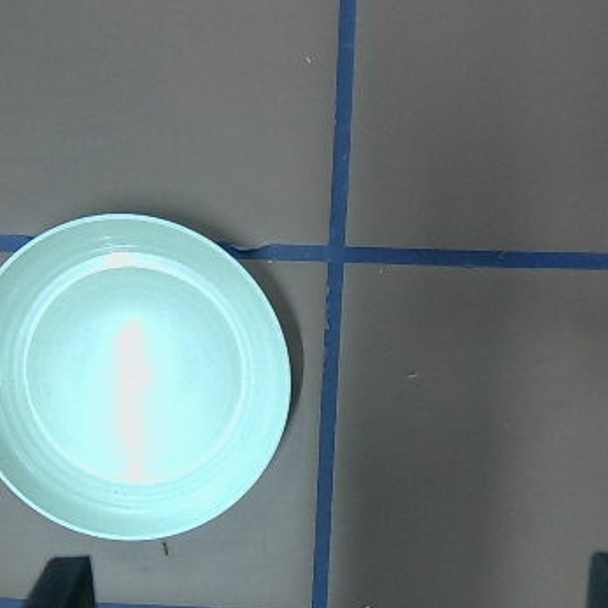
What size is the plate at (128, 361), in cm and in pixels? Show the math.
Physical span ≈ 20.0 cm
Edge pixels: (7, 260), (243, 495)
Span in pixels = √((243 − 7)² + (495 − 260)²) = 333 px
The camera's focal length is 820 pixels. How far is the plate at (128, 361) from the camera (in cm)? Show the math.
Depth = focal length × physical span ÷ span in pixels = 820 × 20.0 ÷ 333 = 49.2 cm
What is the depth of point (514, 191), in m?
0.491
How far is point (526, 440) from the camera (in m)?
0.515
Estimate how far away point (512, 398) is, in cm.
51.1
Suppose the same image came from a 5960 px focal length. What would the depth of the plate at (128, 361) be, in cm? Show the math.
Depth = focal length × physical span ÷ span in pixels = 5960 × 20.0 ÷ 333 = 358.0 cm
